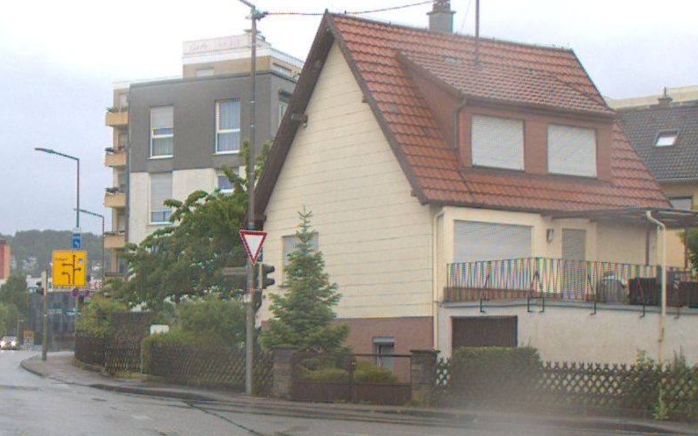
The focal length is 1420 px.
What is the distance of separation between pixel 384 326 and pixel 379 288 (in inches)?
35.6

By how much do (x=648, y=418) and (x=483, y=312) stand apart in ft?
22.8

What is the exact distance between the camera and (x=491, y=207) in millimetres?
34075

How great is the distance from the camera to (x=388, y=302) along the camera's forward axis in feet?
113

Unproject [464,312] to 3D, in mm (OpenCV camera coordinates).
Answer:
(2587, 2045, 32593)

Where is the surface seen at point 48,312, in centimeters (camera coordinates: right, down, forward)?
(-1306, 387, 6104)

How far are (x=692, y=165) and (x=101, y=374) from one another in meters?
26.9

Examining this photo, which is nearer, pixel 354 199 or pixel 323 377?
pixel 323 377

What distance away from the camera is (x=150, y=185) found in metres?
64.6

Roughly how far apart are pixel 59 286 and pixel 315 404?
3463cm

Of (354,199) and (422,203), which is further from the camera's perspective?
(354,199)

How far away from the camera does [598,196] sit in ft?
120

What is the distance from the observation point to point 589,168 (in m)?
37.0

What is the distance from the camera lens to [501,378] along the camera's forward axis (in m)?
28.5

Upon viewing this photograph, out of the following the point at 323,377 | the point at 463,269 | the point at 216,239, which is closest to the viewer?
the point at 323,377

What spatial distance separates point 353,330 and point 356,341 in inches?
11.0

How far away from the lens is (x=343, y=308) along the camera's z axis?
3601 cm

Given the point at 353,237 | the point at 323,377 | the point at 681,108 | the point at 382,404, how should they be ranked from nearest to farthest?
the point at 382,404, the point at 323,377, the point at 353,237, the point at 681,108

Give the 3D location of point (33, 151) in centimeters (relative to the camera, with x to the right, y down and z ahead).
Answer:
(-1371, -282, 6111)

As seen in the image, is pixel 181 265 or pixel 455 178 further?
pixel 181 265

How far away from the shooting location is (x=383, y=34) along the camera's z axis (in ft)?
122

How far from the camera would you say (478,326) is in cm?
3235

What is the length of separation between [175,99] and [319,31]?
2864 cm
